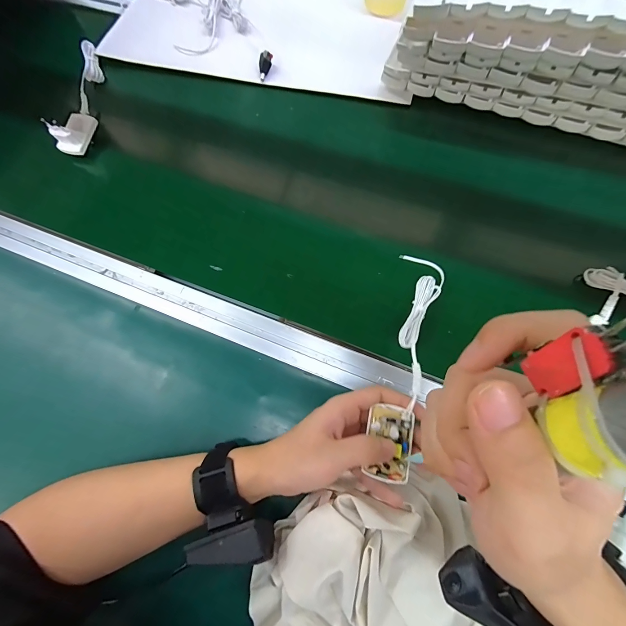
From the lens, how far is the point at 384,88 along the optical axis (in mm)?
456

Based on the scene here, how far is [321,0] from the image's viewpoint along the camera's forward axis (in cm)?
53.7

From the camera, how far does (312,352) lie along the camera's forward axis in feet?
1.167

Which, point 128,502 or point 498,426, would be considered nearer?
point 498,426

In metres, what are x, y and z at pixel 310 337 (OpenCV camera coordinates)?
(-0.003, 0.027, 0.357)

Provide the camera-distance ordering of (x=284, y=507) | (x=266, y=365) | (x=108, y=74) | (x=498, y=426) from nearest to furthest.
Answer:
(x=498, y=426) < (x=284, y=507) < (x=266, y=365) < (x=108, y=74)

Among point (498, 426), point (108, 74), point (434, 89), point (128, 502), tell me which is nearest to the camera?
point (498, 426)

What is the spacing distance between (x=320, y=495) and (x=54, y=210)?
814 millimetres

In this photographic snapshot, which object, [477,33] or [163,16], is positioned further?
[163,16]

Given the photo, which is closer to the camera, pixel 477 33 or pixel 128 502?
pixel 128 502

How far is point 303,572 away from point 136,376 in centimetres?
25.6

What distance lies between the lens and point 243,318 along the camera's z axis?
1.218 ft

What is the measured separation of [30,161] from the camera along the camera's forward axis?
2.007 feet

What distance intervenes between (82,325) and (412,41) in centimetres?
52.8

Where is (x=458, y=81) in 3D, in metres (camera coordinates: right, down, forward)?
(0.191, -0.304, 0.414)

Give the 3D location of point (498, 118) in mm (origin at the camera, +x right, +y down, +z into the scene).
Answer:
(259, -271, 439)

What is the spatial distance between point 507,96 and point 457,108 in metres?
0.063

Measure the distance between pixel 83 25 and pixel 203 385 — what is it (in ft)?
2.678

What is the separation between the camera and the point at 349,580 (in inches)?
9.66

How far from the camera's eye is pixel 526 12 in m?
0.333

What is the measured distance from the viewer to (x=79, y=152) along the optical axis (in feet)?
1.474

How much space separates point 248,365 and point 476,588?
258 millimetres

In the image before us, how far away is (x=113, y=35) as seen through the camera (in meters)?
0.533
